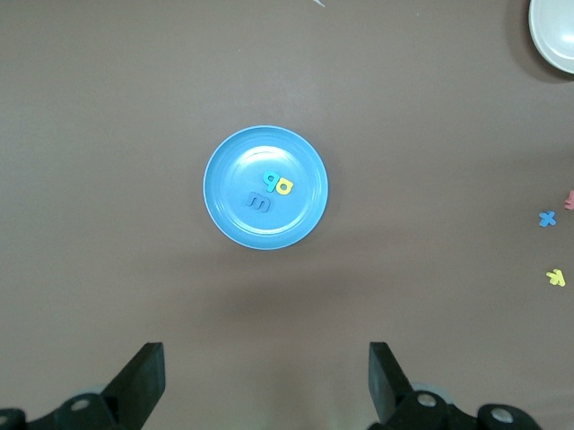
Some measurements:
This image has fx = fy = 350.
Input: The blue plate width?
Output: 19.6 cm
